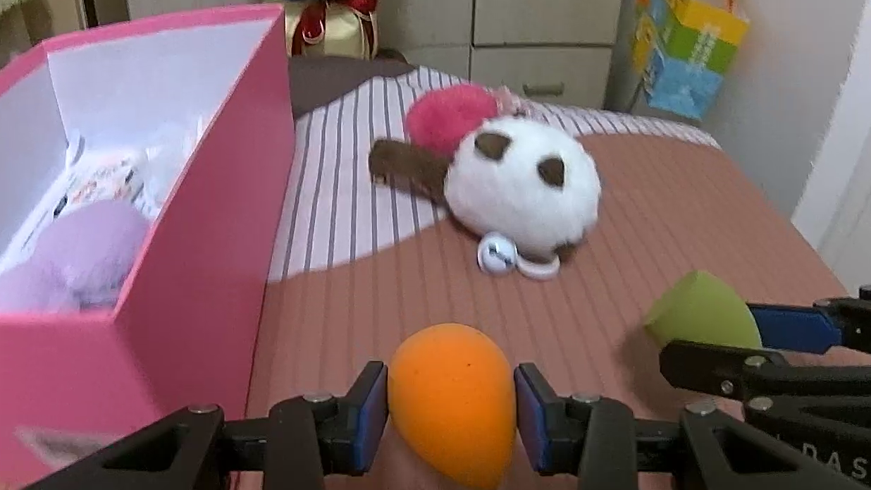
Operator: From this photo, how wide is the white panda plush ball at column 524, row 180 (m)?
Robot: 0.084
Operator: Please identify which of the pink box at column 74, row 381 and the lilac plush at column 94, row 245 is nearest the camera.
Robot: pink box
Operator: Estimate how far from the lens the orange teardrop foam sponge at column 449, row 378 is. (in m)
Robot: 0.137
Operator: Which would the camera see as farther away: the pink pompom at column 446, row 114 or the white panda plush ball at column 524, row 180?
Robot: pink pompom
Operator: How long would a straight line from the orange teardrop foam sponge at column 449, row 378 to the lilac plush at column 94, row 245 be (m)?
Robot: 0.174
